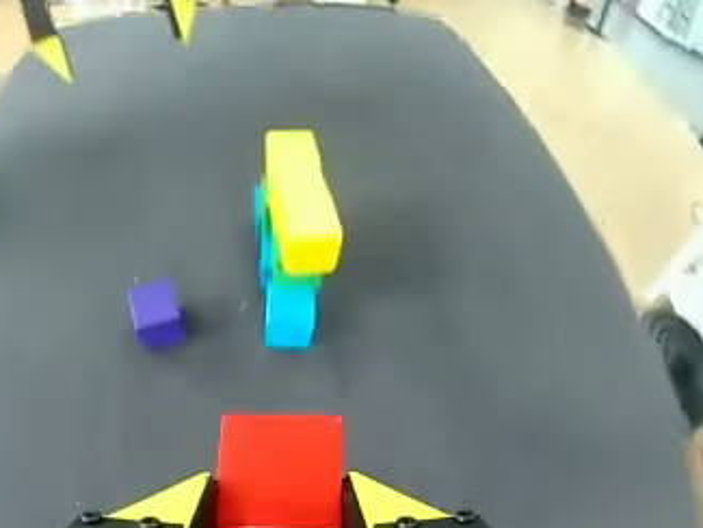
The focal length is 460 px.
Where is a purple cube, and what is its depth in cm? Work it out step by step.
Position in the image: (158, 323)
Edges: (150, 284), (163, 348)
Apparent span = √((163 - 150)² + (348 - 284)²) = 65 px
Actual span ≈ 4.2 cm
Depth = focal length × actual span / apparent span = 460 × 4.2 / 65 = 29.7 cm
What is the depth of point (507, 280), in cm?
34.3
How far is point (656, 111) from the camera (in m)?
2.215
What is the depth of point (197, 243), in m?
0.343
